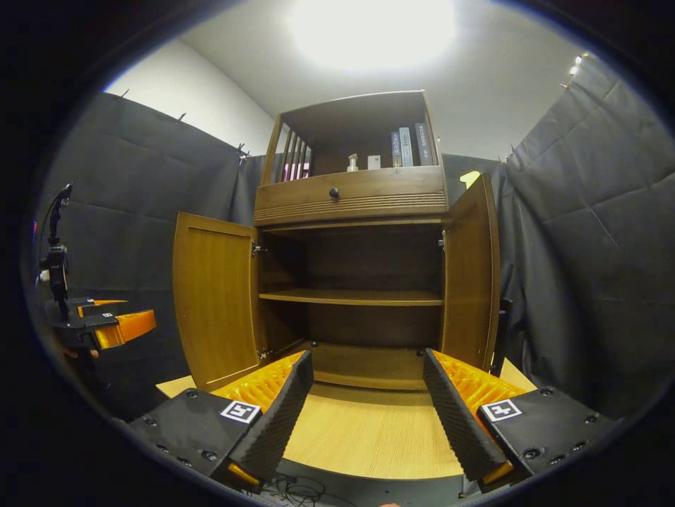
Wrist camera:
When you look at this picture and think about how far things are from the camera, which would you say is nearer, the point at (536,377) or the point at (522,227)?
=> It looks like the point at (536,377) is nearer.
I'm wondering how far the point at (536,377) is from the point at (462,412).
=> Looks like 116.7 cm.
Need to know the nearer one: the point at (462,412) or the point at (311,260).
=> That's the point at (462,412).
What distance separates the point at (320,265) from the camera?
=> Roughly 93.9 cm.
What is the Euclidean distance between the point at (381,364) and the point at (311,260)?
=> 54.7 cm
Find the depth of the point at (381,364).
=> Depth: 70.4 cm.
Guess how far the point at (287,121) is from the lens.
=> Maybe 79.1 cm.
